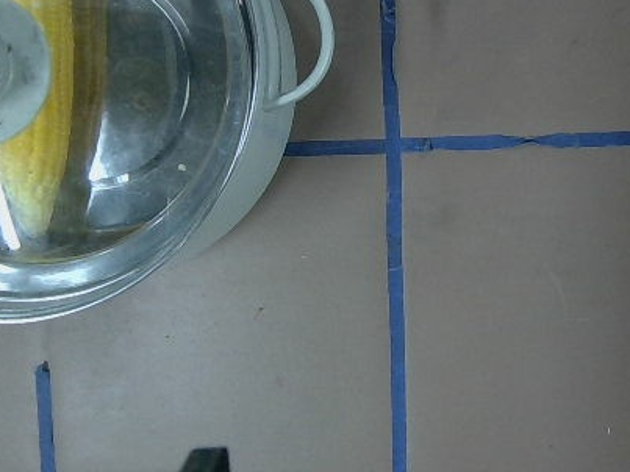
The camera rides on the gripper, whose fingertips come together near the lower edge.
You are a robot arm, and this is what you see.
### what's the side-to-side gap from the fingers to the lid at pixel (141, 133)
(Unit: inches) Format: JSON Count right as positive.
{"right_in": -6}

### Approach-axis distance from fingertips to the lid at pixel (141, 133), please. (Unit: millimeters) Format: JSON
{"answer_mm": 285}

